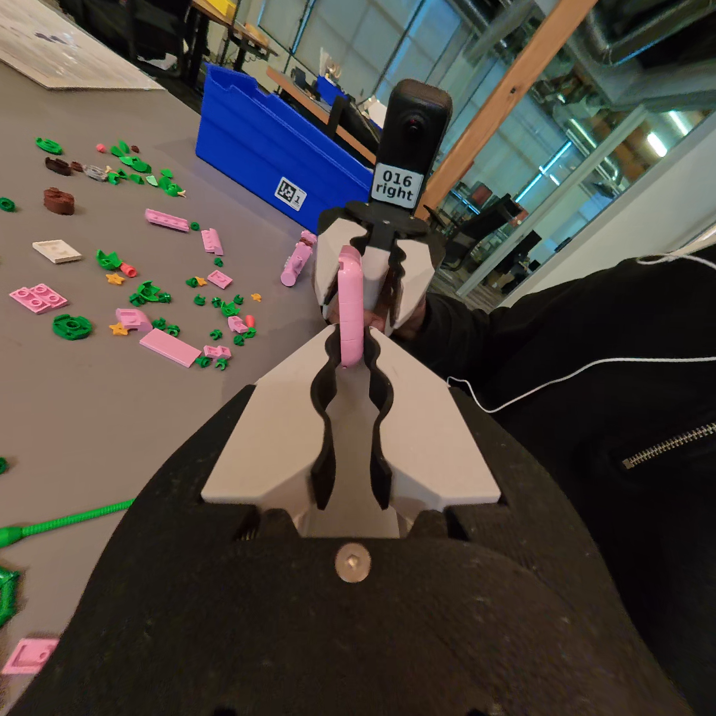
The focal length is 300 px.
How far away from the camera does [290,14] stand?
482.4cm

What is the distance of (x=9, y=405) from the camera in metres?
0.13

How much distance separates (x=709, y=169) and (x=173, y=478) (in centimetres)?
352.1

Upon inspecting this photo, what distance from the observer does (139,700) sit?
3.7cm

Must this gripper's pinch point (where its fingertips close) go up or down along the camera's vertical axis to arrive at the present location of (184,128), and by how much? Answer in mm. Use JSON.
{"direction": "up", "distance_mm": 339}

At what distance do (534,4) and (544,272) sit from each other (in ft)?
8.65

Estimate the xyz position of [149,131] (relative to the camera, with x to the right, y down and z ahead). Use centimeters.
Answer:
(-26.9, -29.3, 38.7)

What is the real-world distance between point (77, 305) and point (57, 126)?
24.2 centimetres

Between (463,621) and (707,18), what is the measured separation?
465.5 centimetres

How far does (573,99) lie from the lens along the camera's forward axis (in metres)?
4.09

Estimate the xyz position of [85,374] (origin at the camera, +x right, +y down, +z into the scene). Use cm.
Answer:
(-14.5, 0.9, 16.0)

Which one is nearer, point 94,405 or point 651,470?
point 94,405

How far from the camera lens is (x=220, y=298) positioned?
0.26 m

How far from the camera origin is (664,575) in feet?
0.55

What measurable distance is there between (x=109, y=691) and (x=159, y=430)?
147 mm

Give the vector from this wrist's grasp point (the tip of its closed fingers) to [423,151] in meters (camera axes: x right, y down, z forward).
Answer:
(0.049, -0.142, 0.074)

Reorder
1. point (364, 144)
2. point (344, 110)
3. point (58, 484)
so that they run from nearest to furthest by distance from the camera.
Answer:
point (58, 484), point (344, 110), point (364, 144)

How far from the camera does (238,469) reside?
69 mm

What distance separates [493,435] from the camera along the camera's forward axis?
0.08 m

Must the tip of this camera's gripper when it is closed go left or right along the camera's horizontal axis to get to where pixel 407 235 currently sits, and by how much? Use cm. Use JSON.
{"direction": "right", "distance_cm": 3.8}

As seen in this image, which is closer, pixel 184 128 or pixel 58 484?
pixel 58 484

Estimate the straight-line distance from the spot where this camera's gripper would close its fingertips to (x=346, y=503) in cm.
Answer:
12.2

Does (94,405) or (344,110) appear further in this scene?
(344,110)

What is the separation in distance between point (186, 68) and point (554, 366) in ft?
13.80

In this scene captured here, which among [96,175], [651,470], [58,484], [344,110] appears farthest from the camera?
[344,110]

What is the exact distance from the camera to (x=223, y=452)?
0.07m

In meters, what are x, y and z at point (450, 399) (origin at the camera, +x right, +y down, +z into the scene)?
(0.028, 0.012, 0.090)
